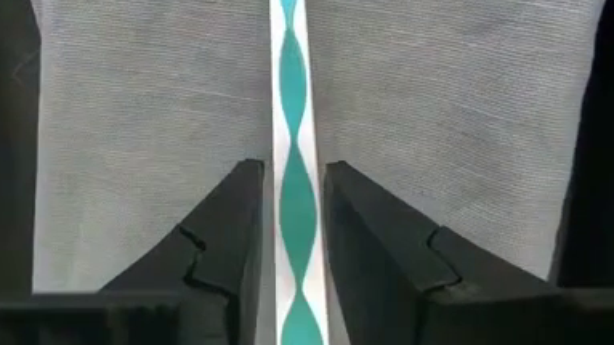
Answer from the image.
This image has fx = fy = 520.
The grey napkin at [449, 7] sits toward which compass direction, east or west, if this photo was taken with the camera level and looking south?

west

If this photo were flipped left-to-right, on which side would the grey napkin at [449, 7] appear, right or left?

left

